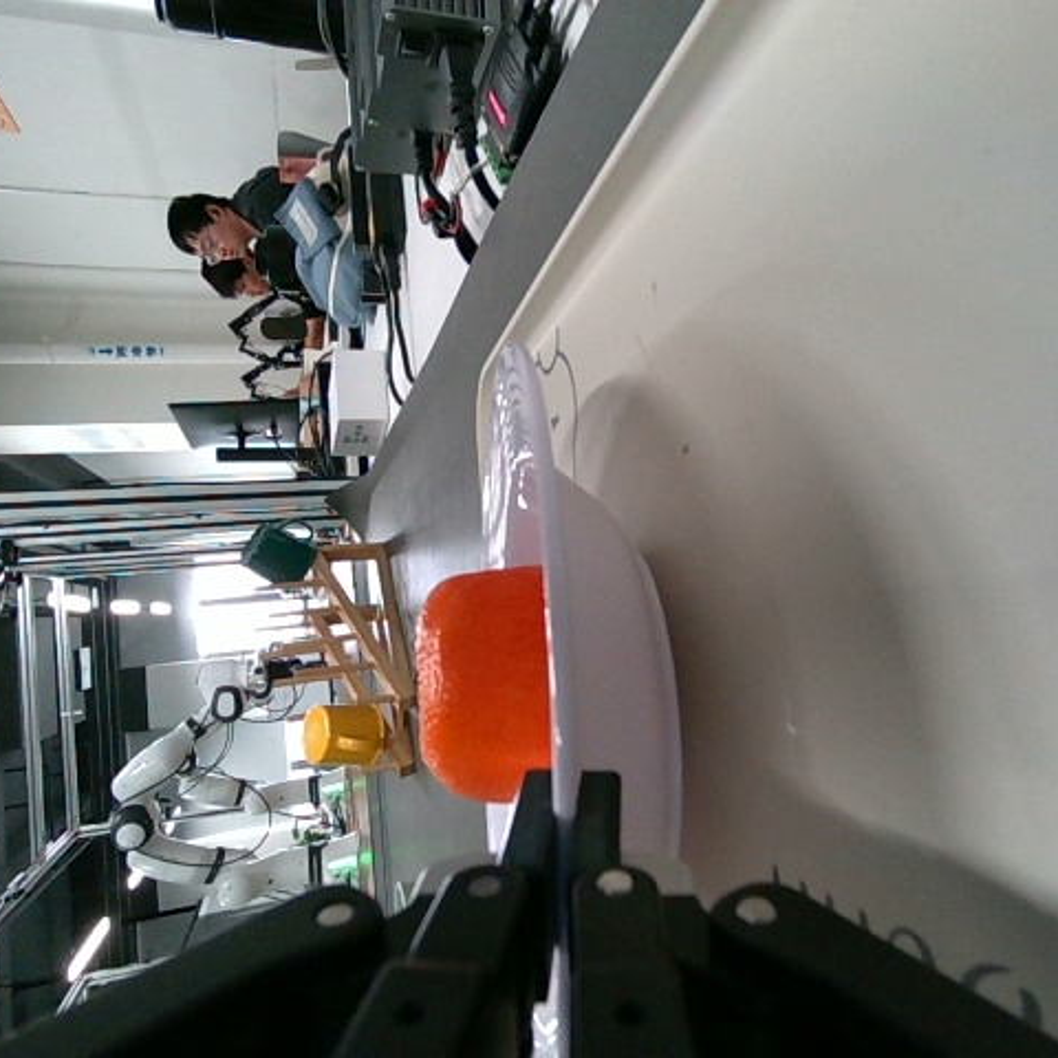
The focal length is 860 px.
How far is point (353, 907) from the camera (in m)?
0.114
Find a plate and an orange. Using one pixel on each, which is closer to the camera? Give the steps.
Plate: pixel (635, 642), depth ≈ 17.9 cm
Orange: pixel (483, 682), depth ≈ 21.0 cm
Compare the depths: 17.9 < 21.0
Answer: plate
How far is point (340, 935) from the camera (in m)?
0.108
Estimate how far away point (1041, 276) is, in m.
0.112
